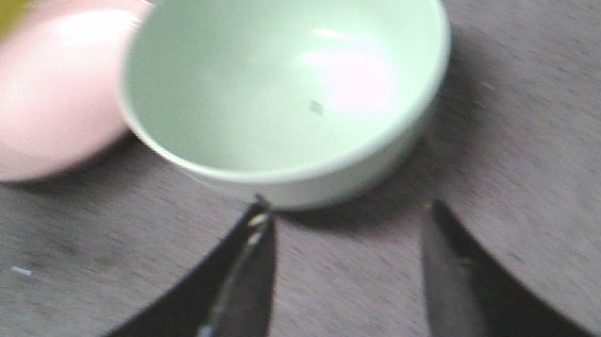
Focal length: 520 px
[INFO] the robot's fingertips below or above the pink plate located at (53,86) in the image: below
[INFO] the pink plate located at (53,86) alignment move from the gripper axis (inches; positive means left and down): 9.5, 3.1
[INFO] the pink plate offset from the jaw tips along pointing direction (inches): 12.7
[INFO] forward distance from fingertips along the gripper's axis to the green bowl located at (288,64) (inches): 11.2
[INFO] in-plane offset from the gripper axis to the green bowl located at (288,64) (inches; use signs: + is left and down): 1.5, 1.9
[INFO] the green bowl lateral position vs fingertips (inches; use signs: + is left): 1.5
